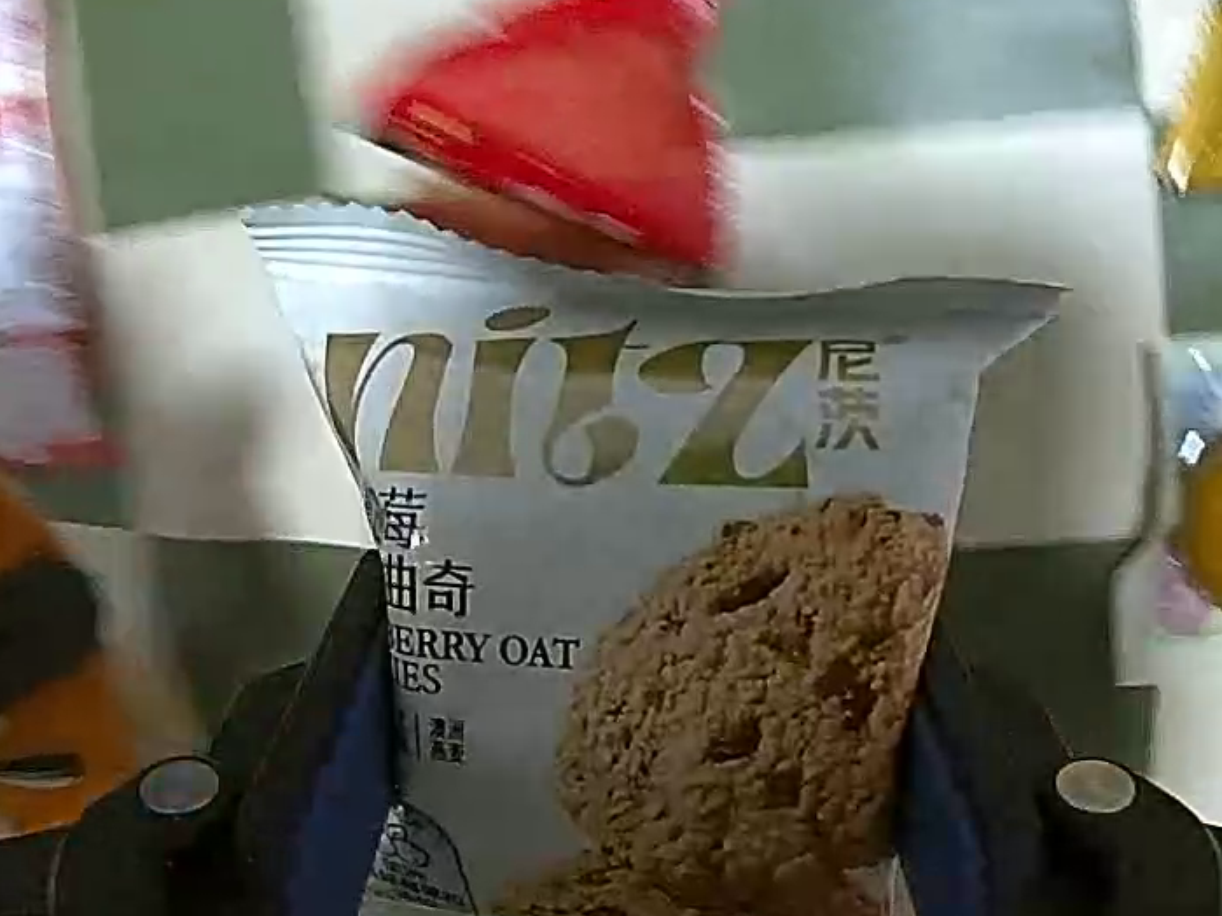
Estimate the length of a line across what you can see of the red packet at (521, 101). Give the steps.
Actual size ≈ 5.4 cm
Edges: (378, 101), (712, 103)
Apparent size = √((712 − 378)² + (103 − 101)²) = 334 px
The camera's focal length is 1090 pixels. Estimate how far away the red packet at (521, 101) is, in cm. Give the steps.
Depth = focal length × actual size ÷ apparent size = 1090 × 5.4 ÷ 334 = 17.6 cm
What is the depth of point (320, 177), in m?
0.202
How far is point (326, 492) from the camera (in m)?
0.211
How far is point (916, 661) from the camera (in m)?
0.091
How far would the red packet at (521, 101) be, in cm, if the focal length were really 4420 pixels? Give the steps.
Depth = focal length × actual size ÷ apparent size = 4420 × 5.4 ÷ 334 = 71.5 cm
